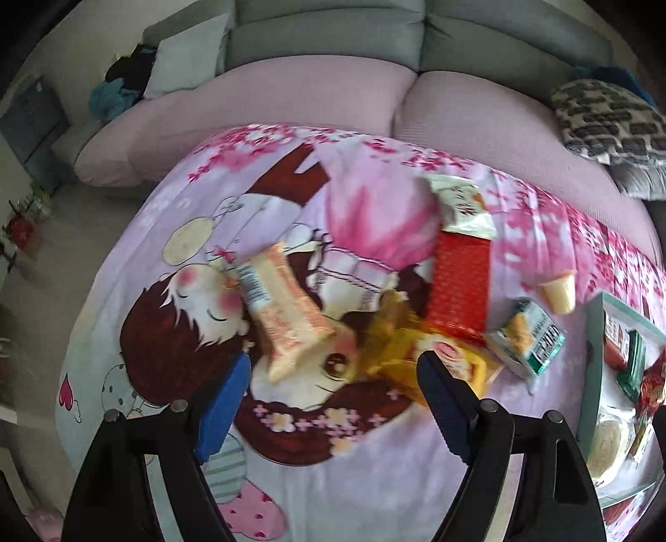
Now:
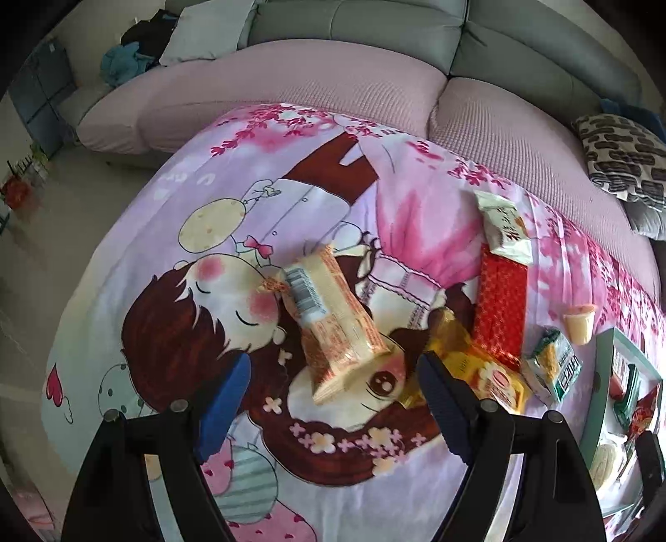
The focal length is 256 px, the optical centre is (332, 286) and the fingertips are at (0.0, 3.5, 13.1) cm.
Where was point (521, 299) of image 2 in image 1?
[482, 273]
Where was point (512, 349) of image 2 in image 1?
[473, 324]
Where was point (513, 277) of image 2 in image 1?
[472, 252]
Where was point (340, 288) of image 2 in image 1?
[283, 278]
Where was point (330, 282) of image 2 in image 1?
[273, 274]
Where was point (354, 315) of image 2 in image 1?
[294, 300]
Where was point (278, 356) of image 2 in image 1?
[242, 345]
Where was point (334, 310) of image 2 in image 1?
[276, 297]
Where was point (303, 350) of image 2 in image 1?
[259, 336]
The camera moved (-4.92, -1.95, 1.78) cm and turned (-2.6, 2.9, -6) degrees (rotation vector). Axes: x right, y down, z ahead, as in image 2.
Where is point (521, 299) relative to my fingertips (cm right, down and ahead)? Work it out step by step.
Match in image 1: (482, 273)
Lens distortion: too large to triangulate
Depth ~ 19.0 cm
Right of the camera ~ 17.5 cm
Down from the camera ~ 1.2 cm
From the fingertips = (right, down, depth) - fingertips = (17.5, 1.2, 19.0) - (0.0, 3.5, 13.1) = (17.5, -2.3, 5.9) cm
Between the fingers? no
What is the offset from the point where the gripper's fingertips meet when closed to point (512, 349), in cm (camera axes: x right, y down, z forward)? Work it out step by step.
Match in image 1: (473, 324)
Lens distortion: too large to triangulate
Depth ~ 17.0 cm
Right of the camera ~ 15.0 cm
Down from the camera ~ 5.2 cm
From the fingertips = (right, down, depth) - fingertips = (15.0, 5.2, 17.0) - (0.0, 3.5, 13.1) = (15.0, 1.7, 3.9) cm
Between the fingers? no
